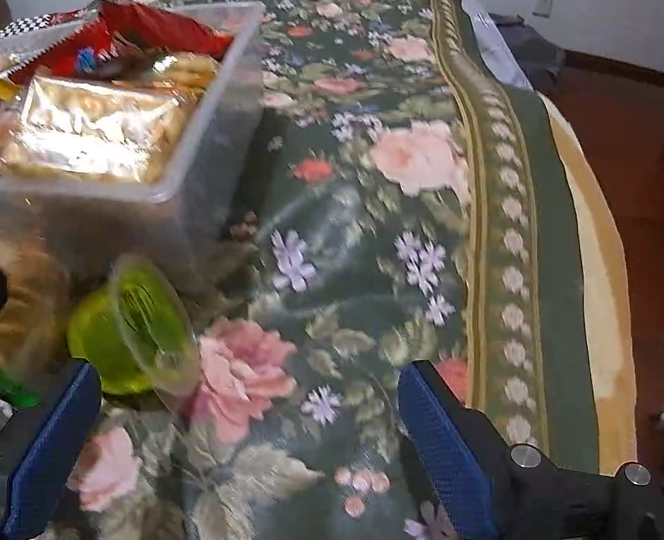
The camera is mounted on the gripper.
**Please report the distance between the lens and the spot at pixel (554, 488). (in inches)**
2.7 inches or so.

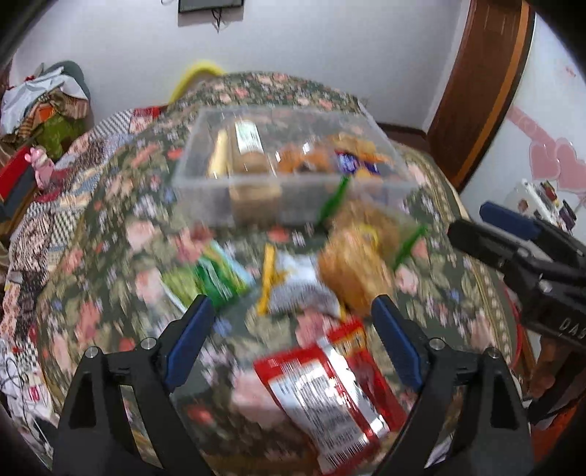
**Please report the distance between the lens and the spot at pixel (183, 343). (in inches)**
2.8 inches or so.

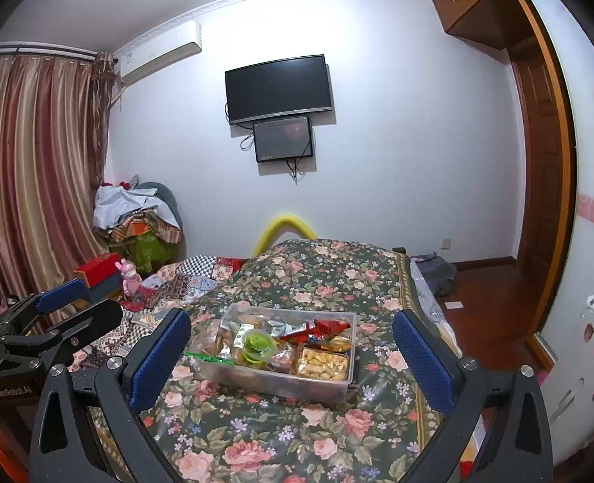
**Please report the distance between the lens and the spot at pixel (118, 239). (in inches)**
54.1 inches or so.

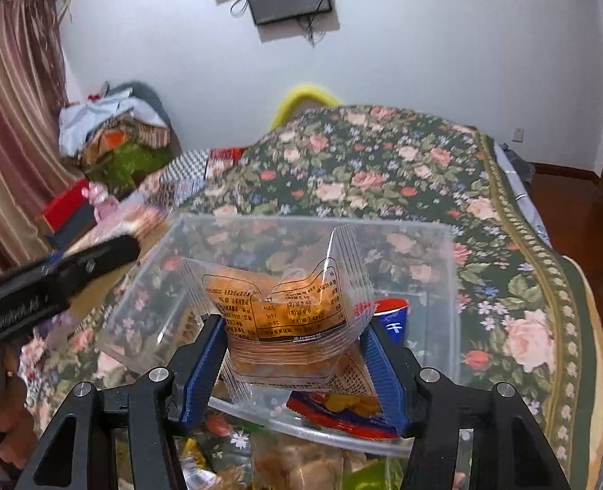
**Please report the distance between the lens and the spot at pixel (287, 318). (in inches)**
3.9 inches or so.

